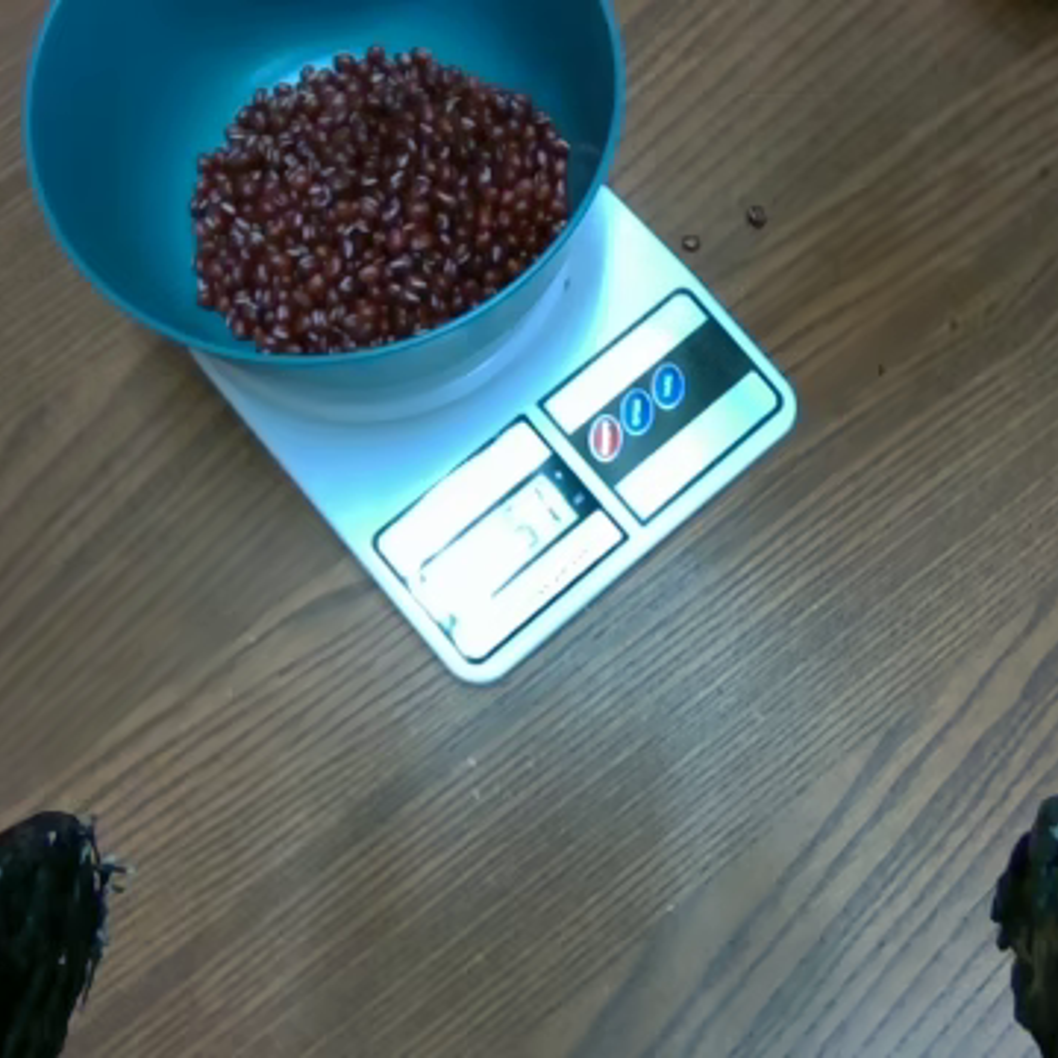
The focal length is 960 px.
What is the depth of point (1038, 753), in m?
0.322
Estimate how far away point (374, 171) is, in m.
0.308
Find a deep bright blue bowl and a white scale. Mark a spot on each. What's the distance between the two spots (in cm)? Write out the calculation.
Deep bright blue bowl: pixel (145, 72), depth ≈ 30.2 cm
White scale: pixel (498, 480), depth ≈ 32.6 cm
Offset across the image ≈ 17.1 cm
Depth offset = 32.6 - 30.2 = 2.4 cm
Straight-line distance = √(offset across the image² + depth offset²) = √(17.1² + 2.4²) = 17.3 cm
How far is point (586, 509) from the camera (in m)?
0.327
